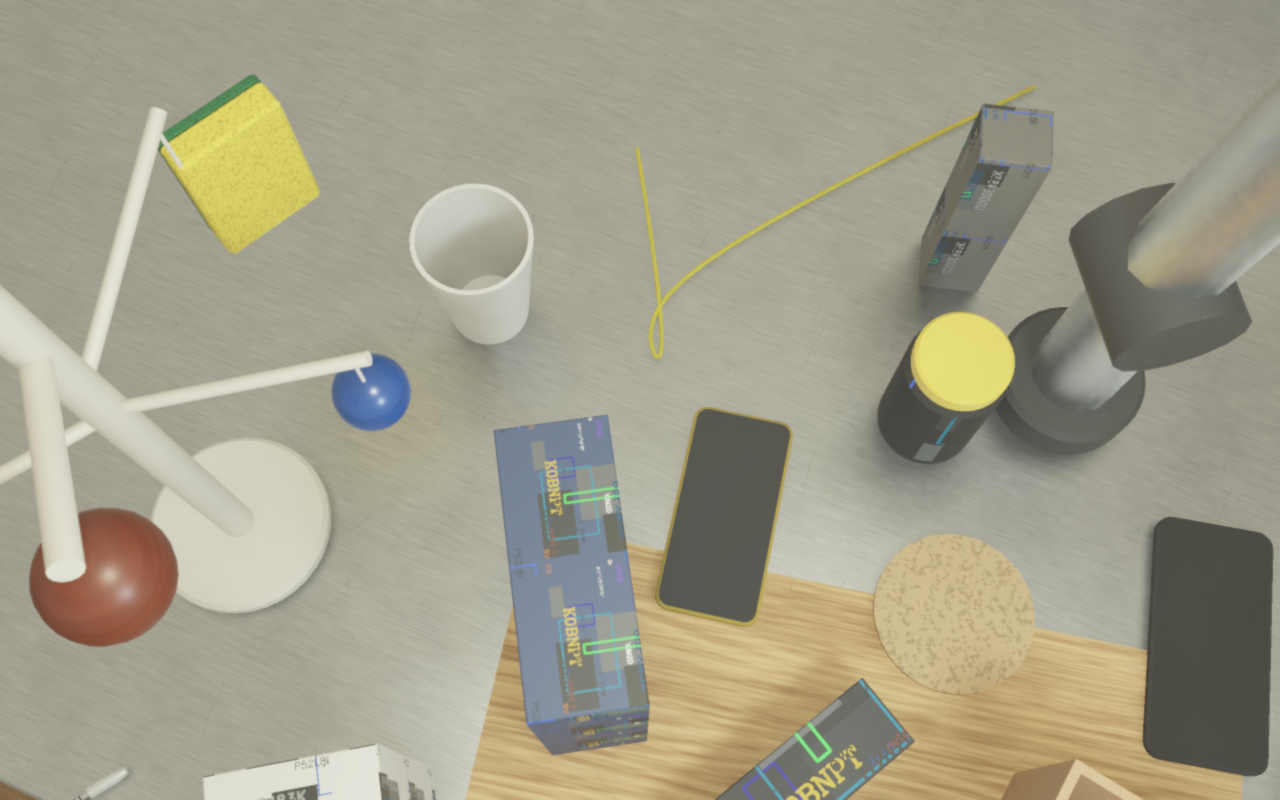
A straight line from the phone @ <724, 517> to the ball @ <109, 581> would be forty-four centimetres long.
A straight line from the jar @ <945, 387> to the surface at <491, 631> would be thirty-three centimetres long.
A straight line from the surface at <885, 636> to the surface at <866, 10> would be forty-nine centimetres long.
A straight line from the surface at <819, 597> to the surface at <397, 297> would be thirty-six centimetres long.
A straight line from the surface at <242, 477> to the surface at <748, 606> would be thirty-five centimetres long.
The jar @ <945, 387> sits seventy-six centimetres from the camera.
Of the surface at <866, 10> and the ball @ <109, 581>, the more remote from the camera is the surface at <866, 10>.
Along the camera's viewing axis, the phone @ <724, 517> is eighty-five centimetres out.
